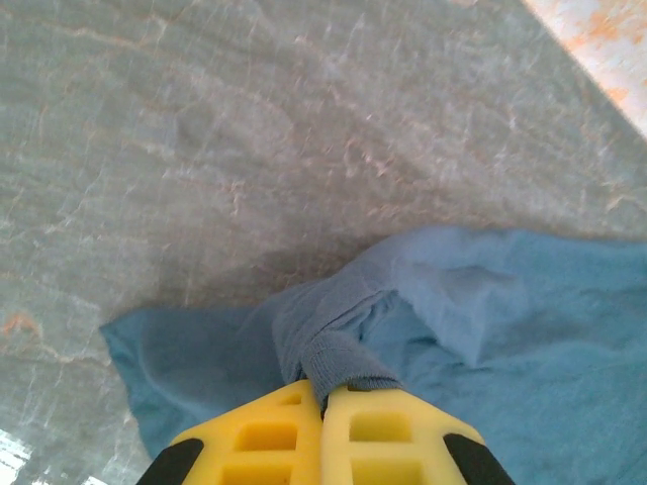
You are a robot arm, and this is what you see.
Quick one: depth of the spot at pixel (x=54, y=467) in centimeters? Answer in a sentence. In camera coordinates, the spot at pixel (x=54, y=467) has a depth of 22.1 cm.
Quick one: depth of the spot at pixel (x=593, y=429) in centimeters? Answer in a sentence. In camera coordinates, the spot at pixel (x=593, y=429) has a depth of 35.1 cm.
Quick one: depth of the spot at pixel (x=103, y=381) in centimeters? Answer in a sentence. In camera coordinates, the spot at pixel (x=103, y=381) has a depth of 23.1 cm.
Quick one: depth of the spot at pixel (x=293, y=210) in centimeters? Answer in a sentence. In camera coordinates, the spot at pixel (x=293, y=210) has a depth of 27.3 cm.
